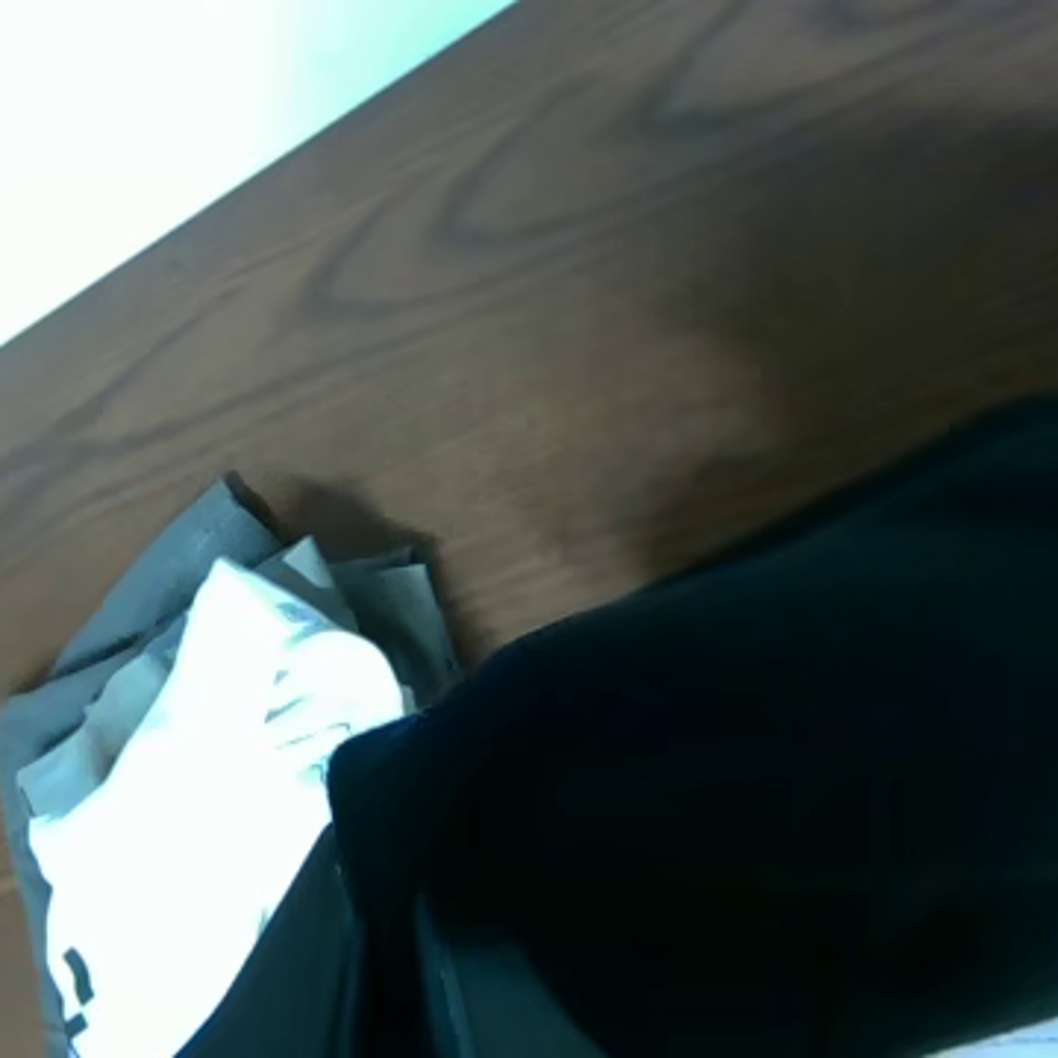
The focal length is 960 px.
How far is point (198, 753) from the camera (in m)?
0.401
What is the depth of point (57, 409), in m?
0.625
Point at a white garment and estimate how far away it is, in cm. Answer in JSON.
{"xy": [171, 856], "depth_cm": 39.5}
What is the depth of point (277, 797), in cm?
38.4
